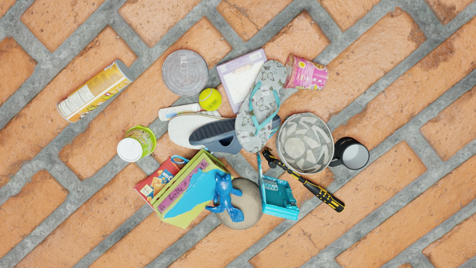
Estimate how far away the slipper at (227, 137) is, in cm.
94.8
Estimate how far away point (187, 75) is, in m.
0.950
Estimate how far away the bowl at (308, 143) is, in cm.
98.6
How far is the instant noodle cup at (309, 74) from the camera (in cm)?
95.1
